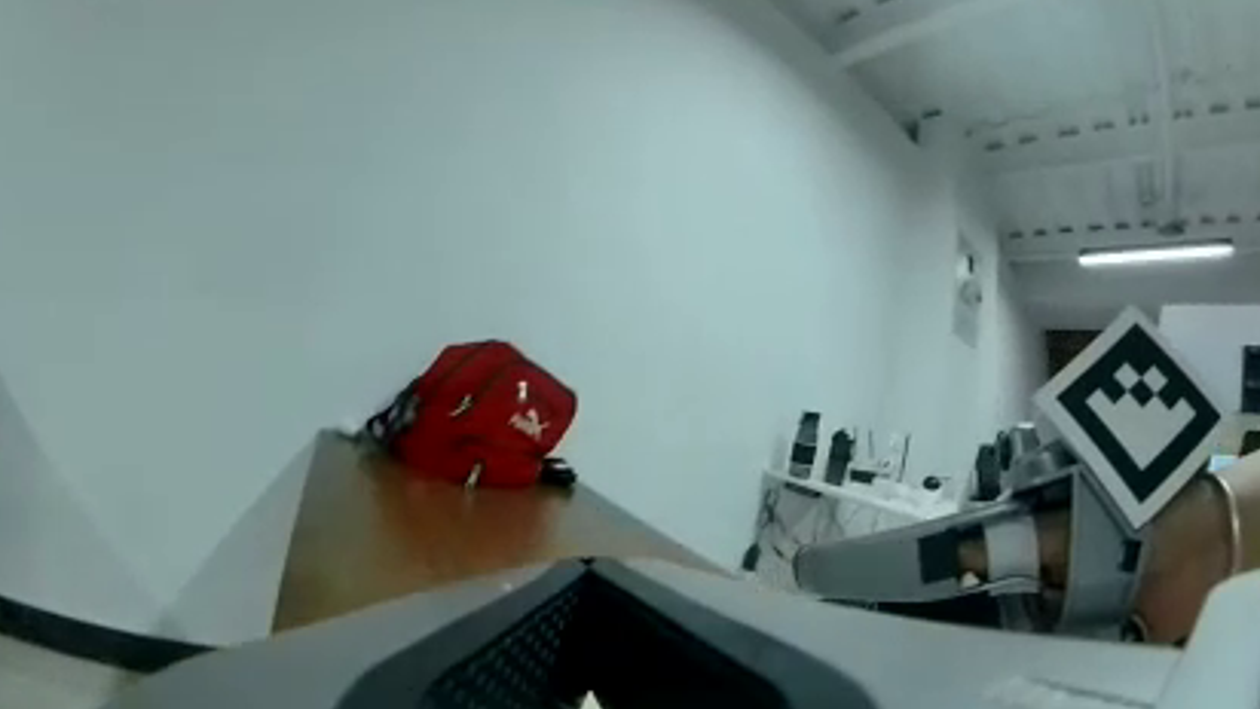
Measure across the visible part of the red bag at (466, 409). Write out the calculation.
Actual span ~ 31.4 cm
Edge pixels: (415, 382), (548, 452)
Span in pixels = sqrt((548 - 415)**2 + (452 - 382)**2) = 150 px
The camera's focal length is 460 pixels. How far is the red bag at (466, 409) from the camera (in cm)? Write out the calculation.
Depth = focal length * actual span / span in pixels = 460 * 31.4 / 150 = 96.3 cm
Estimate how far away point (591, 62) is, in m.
1.243
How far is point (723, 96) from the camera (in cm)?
148.4
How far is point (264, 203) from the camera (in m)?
0.900
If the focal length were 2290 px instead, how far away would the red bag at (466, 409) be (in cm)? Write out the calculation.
Depth = focal length * actual span / span in pixels = 2290 * 31.4 / 150 = 479.4 cm
